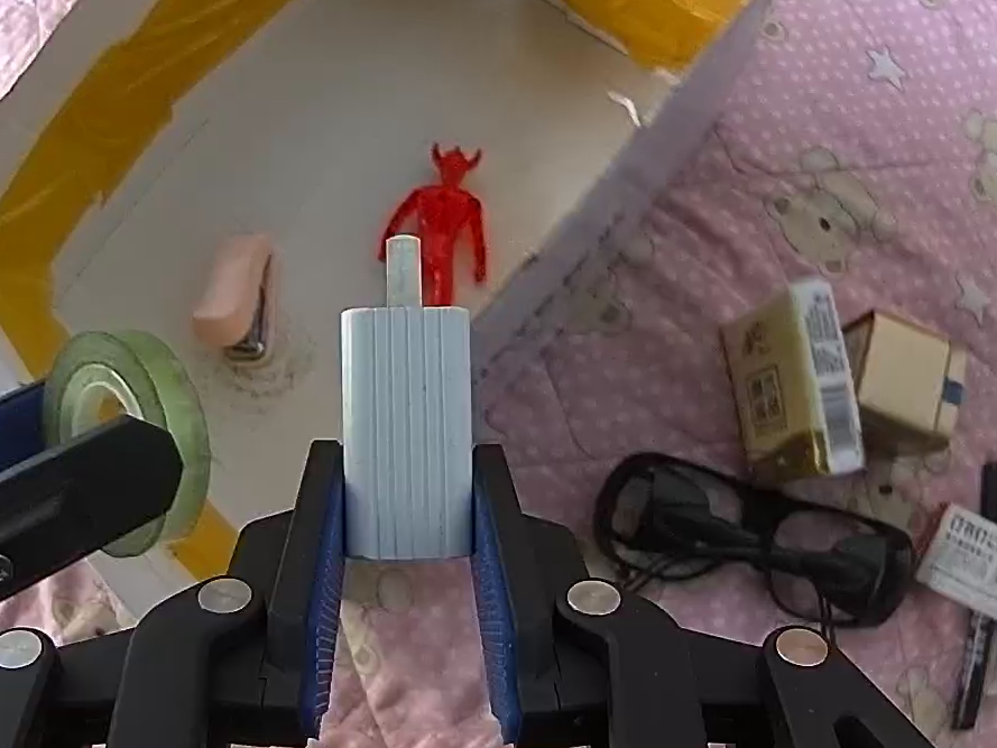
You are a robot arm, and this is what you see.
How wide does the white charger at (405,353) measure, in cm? about 2.1 cm
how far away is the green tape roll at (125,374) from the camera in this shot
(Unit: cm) about 12.9 cm
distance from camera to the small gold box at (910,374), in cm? about 21.9 cm
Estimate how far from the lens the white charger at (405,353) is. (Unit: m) about 0.115 m
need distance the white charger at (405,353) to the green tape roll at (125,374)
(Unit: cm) about 5.7 cm
